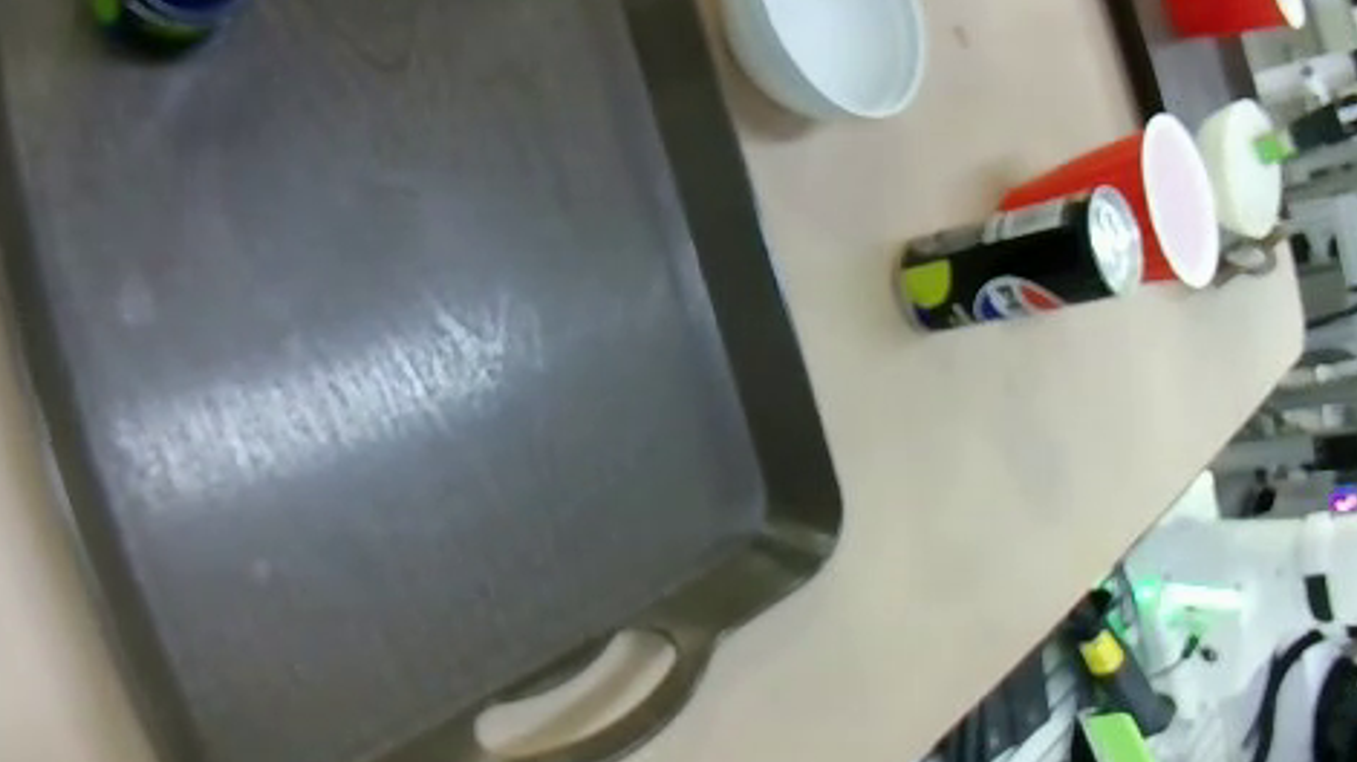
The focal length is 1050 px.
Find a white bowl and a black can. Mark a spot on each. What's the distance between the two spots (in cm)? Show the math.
White bowl: at (824, 18), depth ~ 50.3 cm
Black can: at (1037, 261), depth ~ 46.8 cm
Difference across the image ~ 15.7 cm
Depth difference = 50.3 - 46.8 = 3.5 cm
Distance = sqrt(difference across the image**2 + depth difference**2) = sqrt(15.7**2 + 3.5**2) = 16.1 cm
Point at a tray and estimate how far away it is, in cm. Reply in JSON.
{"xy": [408, 342], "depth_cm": 33.3}
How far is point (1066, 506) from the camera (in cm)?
62.2
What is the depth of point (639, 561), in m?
0.391
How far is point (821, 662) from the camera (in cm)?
45.2
